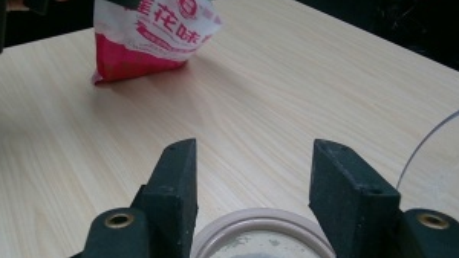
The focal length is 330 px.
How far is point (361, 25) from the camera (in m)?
1.518
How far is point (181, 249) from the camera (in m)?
0.076
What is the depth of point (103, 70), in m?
0.381
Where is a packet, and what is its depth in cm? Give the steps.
Location: (150, 37)
Opposite edges: (94, 22), (219, 22)
Apparent size = 219 - 94 = 125 px
Real size ≈ 11.8 cm
Depth = focal length * real size / apparent size = 330 * 11.8 / 125 = 31.2 cm
